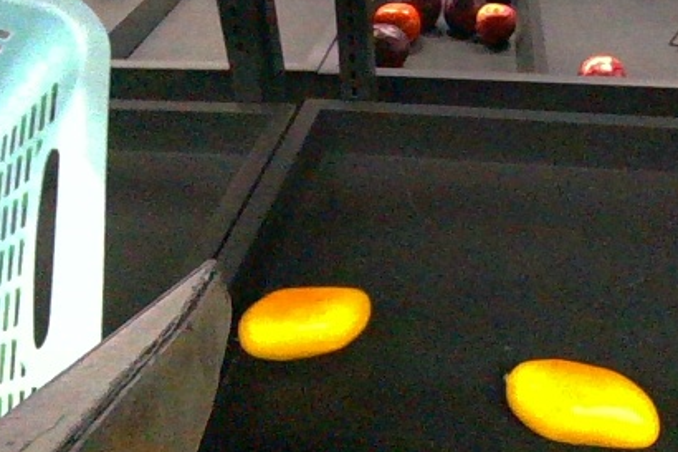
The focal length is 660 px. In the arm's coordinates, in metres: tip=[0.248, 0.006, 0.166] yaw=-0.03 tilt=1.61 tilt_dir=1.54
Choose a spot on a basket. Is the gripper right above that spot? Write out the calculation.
Basket: pixel (7, 57)
Spot straight below the gripper: below the image
Error right in the image ≈ -0.250 m
Error up in the image ≈ 0.266 m
Image right, in the arm's axes = (cos(yaw), sin(yaw)) = (cos(-0.03), sin(-0.03)) = (1.000, -0.030)
Image up, in the arm's axes = (-sin(yaw), cos(yaw)) = (0.030, 1.000)
Move = error right · image right + error up · image up = -0.250 · (1.000, -0.030) + 0.266 · (0.030, 1.000) = (-0.242, 0.274) m
Target = tip + move = (0.248, 0.006) + (-0.242, 0.274) = (0.006, 0.280) m
Distance to move = √((-0.242)² + 0.274²) = 0.366 m
Lined up (within 0.02 m)? 0.366 ≥ 0.02, so no
